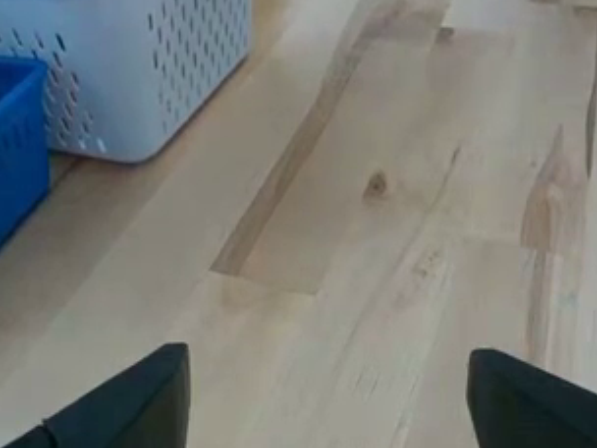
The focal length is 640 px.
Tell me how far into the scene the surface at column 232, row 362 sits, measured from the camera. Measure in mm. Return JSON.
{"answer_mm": 210}
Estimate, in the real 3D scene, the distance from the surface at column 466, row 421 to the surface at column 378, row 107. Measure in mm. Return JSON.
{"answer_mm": 176}
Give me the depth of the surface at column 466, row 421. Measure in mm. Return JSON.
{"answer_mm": 190}
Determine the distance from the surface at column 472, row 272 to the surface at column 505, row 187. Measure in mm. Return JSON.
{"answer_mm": 53}
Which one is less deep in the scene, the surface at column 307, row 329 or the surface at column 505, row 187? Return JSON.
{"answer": "surface at column 307, row 329"}
